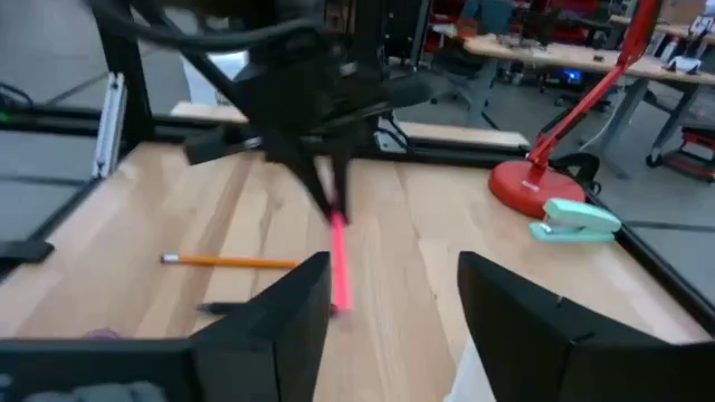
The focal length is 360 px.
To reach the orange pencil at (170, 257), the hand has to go left.
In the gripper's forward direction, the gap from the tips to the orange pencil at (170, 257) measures 10 inches.
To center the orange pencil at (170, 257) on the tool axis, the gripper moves 8 inches left and 5 inches down.
